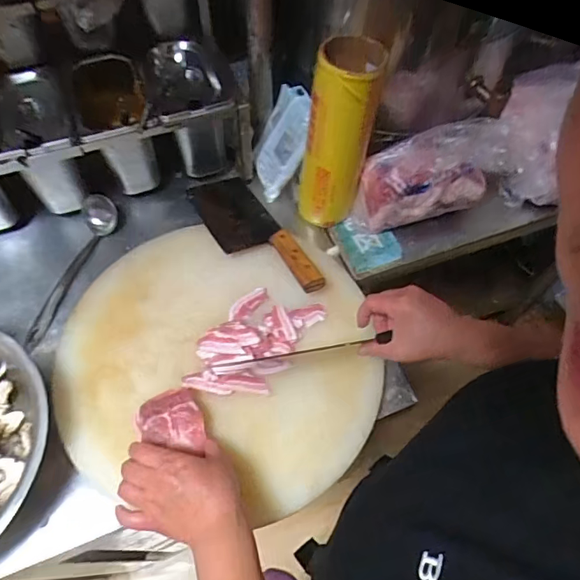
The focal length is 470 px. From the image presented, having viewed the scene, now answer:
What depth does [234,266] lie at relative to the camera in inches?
26.13

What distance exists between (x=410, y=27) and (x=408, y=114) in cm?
17.1

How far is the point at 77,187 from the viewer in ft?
2.292

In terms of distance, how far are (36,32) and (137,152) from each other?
20.6 centimetres

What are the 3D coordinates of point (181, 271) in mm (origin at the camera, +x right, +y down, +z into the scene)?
(-150, -25, 652)

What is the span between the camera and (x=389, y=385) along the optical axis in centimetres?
62.8

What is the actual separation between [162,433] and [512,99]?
2.113 feet

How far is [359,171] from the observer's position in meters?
0.701

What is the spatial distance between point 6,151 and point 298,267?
1.304 feet

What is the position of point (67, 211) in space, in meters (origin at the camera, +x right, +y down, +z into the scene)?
(-0.351, -0.123, 0.744)

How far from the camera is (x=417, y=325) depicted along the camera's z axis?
0.493 metres

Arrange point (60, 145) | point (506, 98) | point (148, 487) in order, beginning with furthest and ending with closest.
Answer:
point (506, 98)
point (60, 145)
point (148, 487)

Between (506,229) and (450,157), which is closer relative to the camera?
(450,157)

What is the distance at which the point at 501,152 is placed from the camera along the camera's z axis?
67.0cm

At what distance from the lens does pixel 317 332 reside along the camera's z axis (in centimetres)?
61.7

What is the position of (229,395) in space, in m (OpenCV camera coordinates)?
(-0.075, 0.129, 0.577)

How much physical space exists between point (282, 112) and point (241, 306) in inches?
12.95

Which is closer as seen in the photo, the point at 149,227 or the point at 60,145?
the point at 60,145

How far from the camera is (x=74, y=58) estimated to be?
70.7 centimetres

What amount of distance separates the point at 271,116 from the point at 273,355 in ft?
1.305

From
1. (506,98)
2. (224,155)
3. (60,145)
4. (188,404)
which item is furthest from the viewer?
(224,155)

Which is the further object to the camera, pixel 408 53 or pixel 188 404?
pixel 408 53

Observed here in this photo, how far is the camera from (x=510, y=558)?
19.7 centimetres
